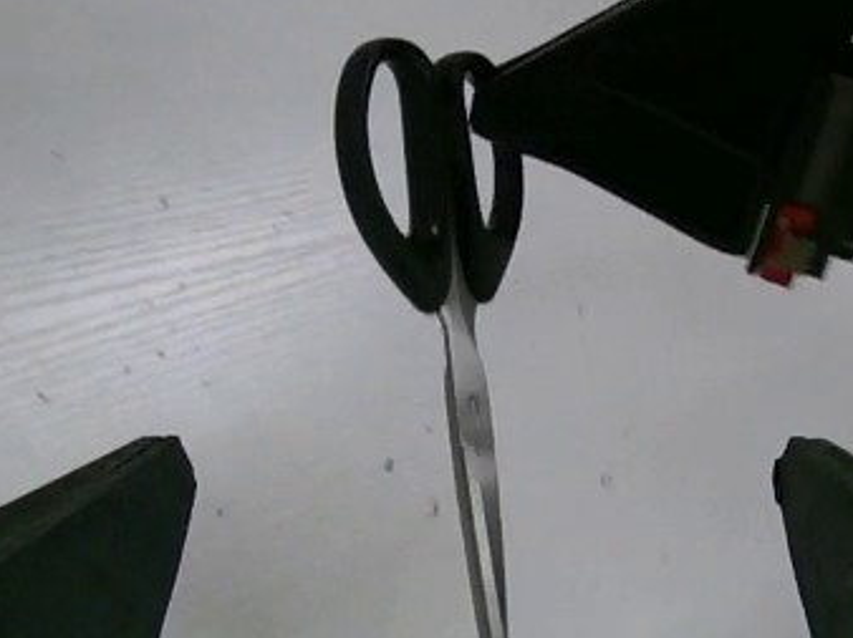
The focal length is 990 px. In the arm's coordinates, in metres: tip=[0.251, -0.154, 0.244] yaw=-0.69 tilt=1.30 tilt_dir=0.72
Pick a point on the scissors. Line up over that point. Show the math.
Scissors: pixel (445, 261)
Spot straight below the gripper: (159, 610)
Gap right in the image ≈ 0.020 m
Gap up in the image ≈ 0.063 m
Image right, in the arm's axes = (cos(yaw), sin(yaw)) = (cos(-0.69), sin(-0.69)) = (0.771, -0.637)
Image up, in the arm's axes = (-sin(yaw), cos(yaw)) = (0.637, 0.771)
Move = gap right × image right + gap up × image up = 0.020 × (0.771, -0.637) + 0.063 × (0.637, 0.771) = (0.056, 0.036) m
Target = tip + move = (0.251, -0.154) + (0.056, 0.036) = (0.307, -0.118) m
Distance to move = √(0.056² + 0.036²) = 0.067 m
Already lined up (within 0.02 m)? 0.067 ≥ 0.02, so no
